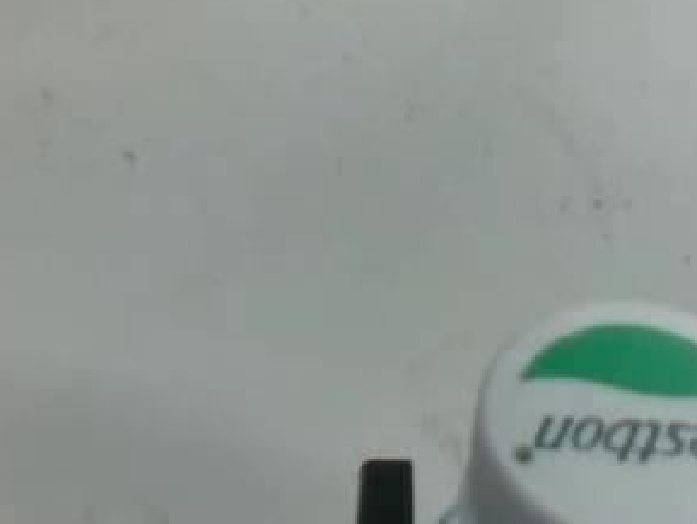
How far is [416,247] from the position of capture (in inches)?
18.02

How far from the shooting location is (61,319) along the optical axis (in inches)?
17.22

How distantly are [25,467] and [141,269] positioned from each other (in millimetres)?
77

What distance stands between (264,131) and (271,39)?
4.8 cm

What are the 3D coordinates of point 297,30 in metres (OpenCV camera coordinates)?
(-0.018, -0.084, 0.530)

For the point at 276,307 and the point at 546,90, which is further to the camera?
the point at 546,90

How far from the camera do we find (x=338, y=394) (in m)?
0.42

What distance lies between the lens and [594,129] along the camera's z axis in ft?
1.62

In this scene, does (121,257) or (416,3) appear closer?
(121,257)

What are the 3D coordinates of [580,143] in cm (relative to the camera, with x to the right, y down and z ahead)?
(7.7, -4.0, 49.0)

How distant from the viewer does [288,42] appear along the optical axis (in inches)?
20.68

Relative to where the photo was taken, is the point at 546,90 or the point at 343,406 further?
the point at 546,90

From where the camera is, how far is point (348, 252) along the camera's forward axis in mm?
456

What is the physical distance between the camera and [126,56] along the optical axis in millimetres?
519

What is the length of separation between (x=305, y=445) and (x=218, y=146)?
0.414ft

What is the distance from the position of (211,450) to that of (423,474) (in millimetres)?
59

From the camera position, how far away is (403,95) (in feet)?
1.66

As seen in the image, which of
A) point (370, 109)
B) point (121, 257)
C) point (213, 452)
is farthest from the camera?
point (370, 109)

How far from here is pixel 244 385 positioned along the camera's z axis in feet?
1.38

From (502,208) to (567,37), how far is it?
0.09 metres

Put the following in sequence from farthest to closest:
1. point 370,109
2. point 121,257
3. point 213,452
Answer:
point 370,109 → point 121,257 → point 213,452

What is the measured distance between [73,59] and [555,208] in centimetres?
18.0

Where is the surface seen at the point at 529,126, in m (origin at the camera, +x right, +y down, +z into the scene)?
(0.061, -0.046, 0.496)
